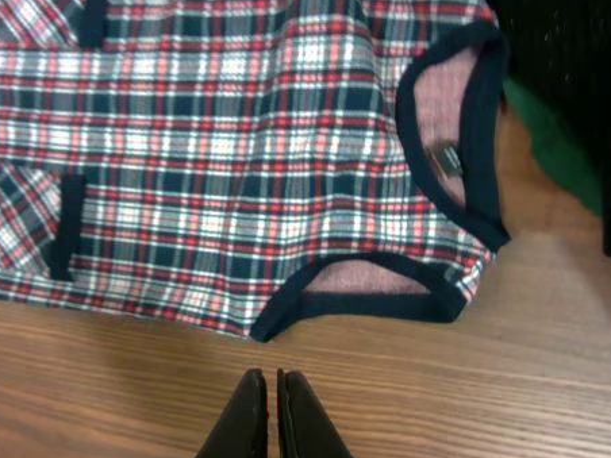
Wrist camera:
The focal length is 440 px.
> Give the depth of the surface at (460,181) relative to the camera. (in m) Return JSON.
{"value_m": 0.378}
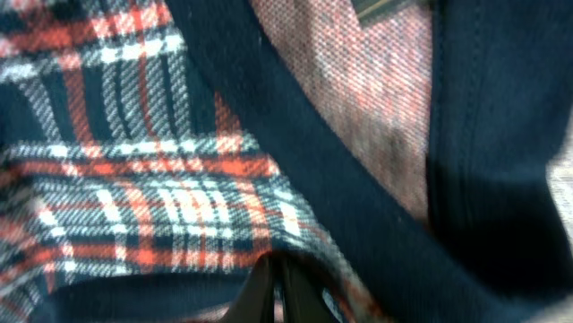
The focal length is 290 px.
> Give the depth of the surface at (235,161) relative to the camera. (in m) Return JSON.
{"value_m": 0.075}
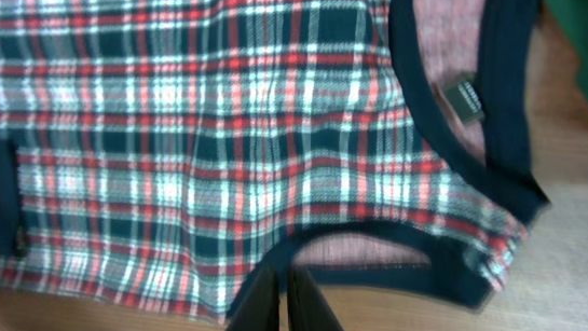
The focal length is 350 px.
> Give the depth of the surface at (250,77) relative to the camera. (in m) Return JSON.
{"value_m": 0.213}
